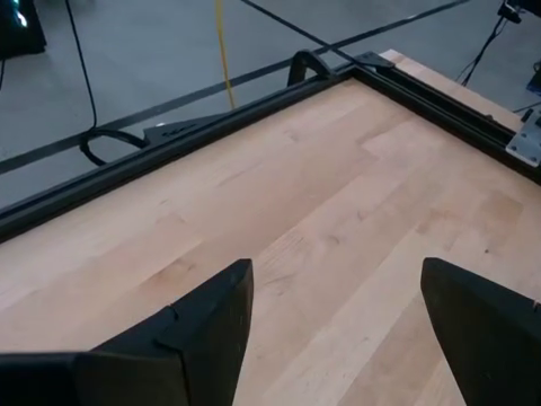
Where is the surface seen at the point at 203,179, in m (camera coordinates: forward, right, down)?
(0.427, -0.076, -0.026)

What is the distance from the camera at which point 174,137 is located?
1.455 feet

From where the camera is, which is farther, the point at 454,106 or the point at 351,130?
the point at 454,106

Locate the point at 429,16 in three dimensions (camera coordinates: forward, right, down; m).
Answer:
(3.423, 1.550, -1.816)

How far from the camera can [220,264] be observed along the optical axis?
13.96 inches

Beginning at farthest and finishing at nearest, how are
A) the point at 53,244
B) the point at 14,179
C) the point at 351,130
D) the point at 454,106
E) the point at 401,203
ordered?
1. the point at 14,179
2. the point at 454,106
3. the point at 351,130
4. the point at 401,203
5. the point at 53,244

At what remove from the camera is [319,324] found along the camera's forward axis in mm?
322

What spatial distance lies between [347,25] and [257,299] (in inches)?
125.31

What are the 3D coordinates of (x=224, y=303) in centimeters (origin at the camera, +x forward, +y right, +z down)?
(7.9, -1.0, 2.2)

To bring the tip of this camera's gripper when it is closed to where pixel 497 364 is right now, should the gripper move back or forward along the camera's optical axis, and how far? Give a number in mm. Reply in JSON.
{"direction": "back", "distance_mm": 40}

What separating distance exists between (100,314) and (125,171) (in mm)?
155

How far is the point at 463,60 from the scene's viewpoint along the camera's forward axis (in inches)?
112.52

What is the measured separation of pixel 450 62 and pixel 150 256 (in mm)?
3116

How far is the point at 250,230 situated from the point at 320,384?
0.16m

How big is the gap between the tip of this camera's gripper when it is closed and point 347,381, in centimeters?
22.6

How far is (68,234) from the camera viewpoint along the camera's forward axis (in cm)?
36.0

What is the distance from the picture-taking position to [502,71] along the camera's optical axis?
283.0 centimetres

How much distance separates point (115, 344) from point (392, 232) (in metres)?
0.38

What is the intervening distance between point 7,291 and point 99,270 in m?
0.07

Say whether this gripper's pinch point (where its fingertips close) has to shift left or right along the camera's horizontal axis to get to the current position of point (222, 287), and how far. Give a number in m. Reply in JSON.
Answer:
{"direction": "left", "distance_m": 0.031}

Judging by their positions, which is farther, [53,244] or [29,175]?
[29,175]

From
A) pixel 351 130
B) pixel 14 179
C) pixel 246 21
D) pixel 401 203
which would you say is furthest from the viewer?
pixel 246 21

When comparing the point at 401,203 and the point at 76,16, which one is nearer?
the point at 401,203

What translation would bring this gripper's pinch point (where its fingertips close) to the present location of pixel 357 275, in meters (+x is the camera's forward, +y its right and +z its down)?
(0.253, 0.068, 0.053)

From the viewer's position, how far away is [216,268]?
0.35 meters

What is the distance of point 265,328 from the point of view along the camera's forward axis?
12.43 inches

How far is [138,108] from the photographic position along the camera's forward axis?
192.5 cm
